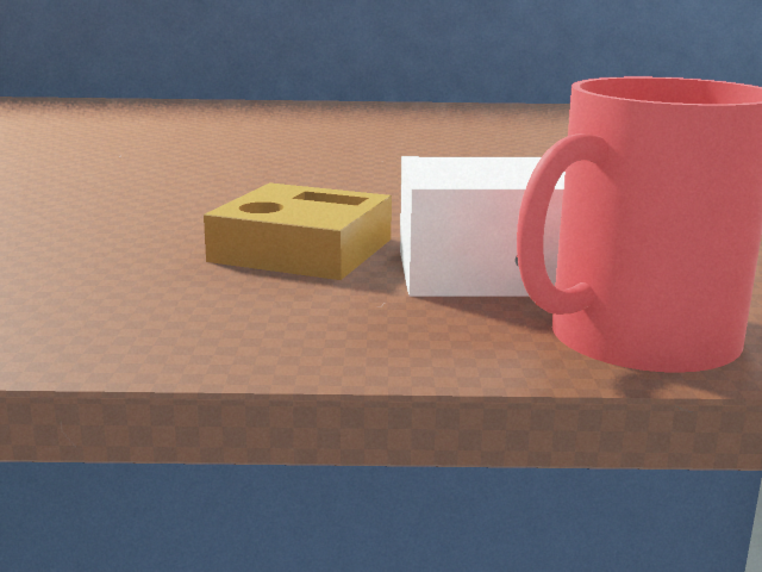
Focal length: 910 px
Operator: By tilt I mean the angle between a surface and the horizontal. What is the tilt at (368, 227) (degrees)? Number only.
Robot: 90
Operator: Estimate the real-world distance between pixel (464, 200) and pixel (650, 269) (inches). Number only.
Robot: 4
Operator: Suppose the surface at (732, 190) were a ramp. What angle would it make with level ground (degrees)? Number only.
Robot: 90
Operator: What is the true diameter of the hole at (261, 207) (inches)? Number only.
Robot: 1
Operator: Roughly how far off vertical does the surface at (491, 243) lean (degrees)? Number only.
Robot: 0
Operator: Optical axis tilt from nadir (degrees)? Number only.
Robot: 70
